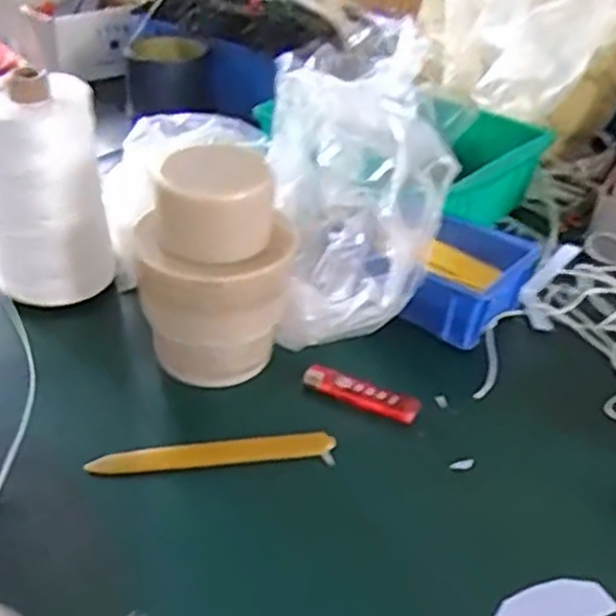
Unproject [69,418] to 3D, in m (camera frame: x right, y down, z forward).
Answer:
(-0.170, 0.079, 0.512)

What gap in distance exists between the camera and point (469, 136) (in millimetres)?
825

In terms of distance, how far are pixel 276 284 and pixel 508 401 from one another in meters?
0.198

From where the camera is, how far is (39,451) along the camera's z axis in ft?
1.562

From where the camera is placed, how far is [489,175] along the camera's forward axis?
2.355ft

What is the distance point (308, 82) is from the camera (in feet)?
2.202

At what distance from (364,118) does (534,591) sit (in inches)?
14.97

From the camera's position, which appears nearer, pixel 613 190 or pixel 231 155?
pixel 231 155

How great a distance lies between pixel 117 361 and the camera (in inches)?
22.56

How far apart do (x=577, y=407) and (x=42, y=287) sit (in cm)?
42.1

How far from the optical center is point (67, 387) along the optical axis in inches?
21.28

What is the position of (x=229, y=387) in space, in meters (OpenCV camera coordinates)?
(-0.061, 0.062, 0.572)

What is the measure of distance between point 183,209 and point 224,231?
3.1cm

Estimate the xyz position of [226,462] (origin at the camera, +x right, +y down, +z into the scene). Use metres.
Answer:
(-0.055, 0.105, 0.495)

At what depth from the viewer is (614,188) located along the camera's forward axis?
72.8cm

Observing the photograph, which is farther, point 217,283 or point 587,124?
point 587,124

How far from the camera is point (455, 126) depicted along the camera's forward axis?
2.697 ft

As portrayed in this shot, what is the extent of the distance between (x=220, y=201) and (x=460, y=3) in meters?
0.508

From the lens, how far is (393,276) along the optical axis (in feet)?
1.868

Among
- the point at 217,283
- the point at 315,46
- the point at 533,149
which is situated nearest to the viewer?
the point at 217,283

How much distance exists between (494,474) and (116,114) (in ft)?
2.160

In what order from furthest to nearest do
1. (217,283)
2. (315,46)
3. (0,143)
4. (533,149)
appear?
(315,46) > (533,149) > (0,143) > (217,283)

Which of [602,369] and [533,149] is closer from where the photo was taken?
[602,369]
